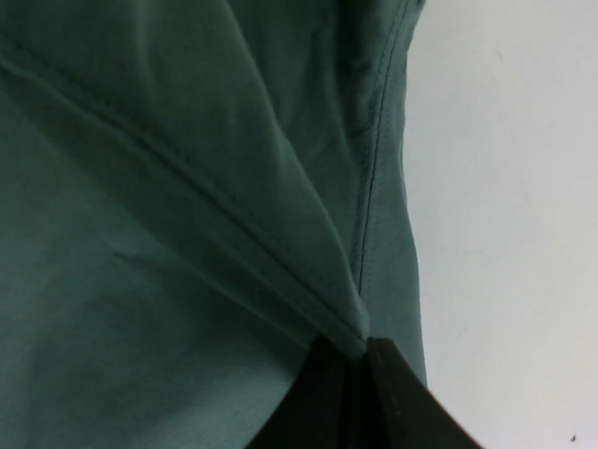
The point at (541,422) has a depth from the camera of 8.9 in.
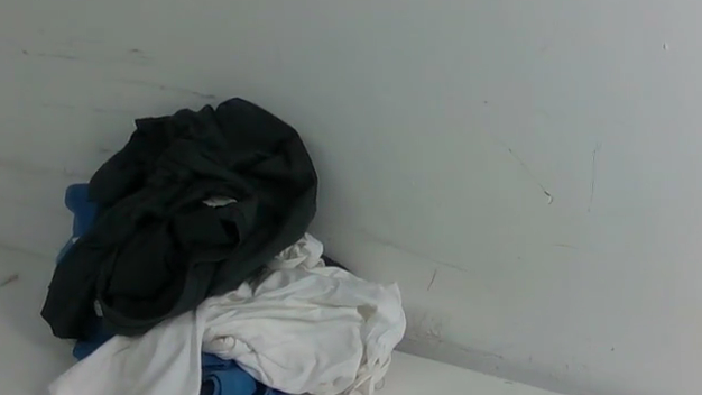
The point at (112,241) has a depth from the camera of 38.0 in.
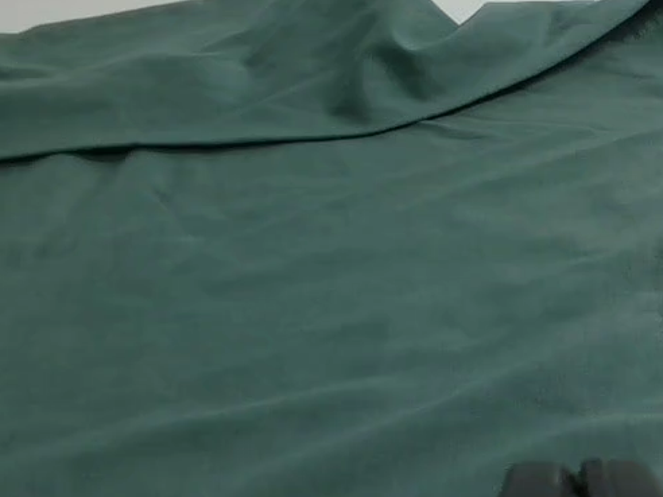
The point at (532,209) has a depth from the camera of 17.0 in.
